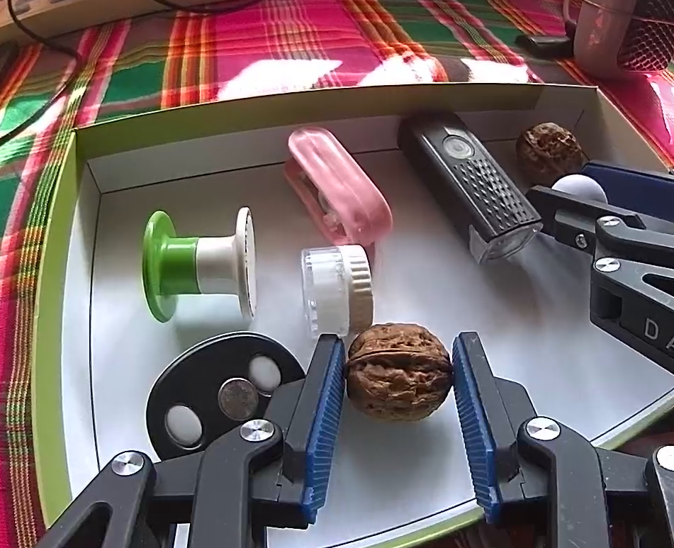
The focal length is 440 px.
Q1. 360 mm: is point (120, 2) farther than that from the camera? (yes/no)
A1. no

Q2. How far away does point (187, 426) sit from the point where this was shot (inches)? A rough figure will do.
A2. 4

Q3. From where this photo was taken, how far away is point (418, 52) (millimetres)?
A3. 243

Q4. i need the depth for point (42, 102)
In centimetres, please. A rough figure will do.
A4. 20

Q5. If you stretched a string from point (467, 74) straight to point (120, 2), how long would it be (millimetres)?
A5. 256

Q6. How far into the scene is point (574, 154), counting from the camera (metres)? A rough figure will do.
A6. 0.16

